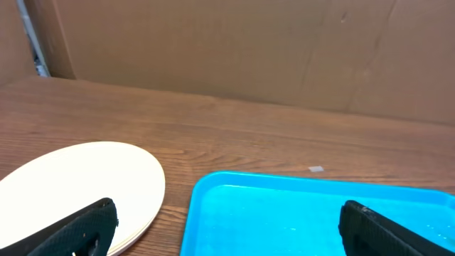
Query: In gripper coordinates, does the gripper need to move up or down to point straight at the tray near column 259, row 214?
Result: down
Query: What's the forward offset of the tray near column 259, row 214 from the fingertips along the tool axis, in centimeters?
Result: 14.9 cm
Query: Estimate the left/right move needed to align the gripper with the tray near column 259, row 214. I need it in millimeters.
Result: 41 mm to the right
